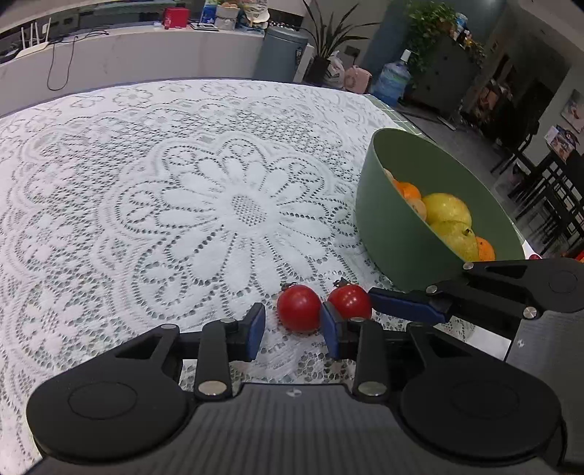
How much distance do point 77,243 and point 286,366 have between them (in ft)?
0.577

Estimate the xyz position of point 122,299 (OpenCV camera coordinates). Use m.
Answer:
(-0.111, 0.036, 0.150)

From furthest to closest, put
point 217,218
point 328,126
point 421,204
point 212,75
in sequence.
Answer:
point 212,75 > point 328,126 > point 421,204 > point 217,218

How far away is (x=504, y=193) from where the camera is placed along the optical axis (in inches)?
81.91

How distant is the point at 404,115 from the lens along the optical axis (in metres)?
2.170

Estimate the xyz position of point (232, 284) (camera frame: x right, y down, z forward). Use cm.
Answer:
(-4.2, 2.8, 18.5)

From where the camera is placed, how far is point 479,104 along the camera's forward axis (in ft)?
11.722

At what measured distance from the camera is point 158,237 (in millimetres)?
187

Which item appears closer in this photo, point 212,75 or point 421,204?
point 421,204

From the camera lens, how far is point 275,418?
0.051 m

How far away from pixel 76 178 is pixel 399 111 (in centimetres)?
258.9

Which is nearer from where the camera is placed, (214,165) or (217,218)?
(217,218)

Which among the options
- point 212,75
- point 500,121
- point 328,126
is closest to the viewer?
point 328,126

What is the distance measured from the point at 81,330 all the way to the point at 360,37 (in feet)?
6.497

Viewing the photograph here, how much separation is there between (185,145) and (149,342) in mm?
233

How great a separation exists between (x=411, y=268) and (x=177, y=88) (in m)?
0.399

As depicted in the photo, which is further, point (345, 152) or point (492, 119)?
point (492, 119)

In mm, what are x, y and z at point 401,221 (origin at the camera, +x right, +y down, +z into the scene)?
(74, -15, 176)

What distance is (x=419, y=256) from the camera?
0.175m

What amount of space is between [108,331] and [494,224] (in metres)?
0.379

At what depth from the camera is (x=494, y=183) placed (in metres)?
2.094

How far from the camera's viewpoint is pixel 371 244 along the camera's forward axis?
220mm

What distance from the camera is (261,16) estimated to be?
1.311 m
